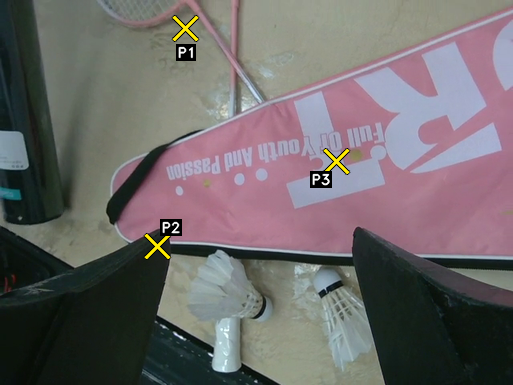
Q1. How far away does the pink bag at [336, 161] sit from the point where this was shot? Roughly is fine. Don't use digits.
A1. Twenty-eight centimetres.

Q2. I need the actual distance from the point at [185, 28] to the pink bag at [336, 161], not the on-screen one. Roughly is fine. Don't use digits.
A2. Twenty-five centimetres.

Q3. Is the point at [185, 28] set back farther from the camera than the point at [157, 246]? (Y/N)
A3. Y.

